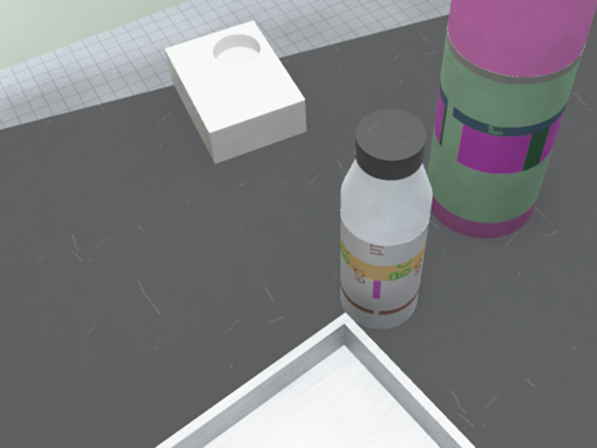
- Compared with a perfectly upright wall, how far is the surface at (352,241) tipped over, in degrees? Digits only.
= 0
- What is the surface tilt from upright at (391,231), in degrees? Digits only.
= 2
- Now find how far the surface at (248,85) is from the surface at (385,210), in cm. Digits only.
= 18.7
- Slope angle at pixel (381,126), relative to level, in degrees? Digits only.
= 0
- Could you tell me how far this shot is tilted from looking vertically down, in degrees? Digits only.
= 37
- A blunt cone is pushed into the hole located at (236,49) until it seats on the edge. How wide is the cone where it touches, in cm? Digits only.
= 3.2
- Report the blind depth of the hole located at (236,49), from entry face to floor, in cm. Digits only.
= 1.1
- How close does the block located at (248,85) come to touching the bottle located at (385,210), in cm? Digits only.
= 10.9
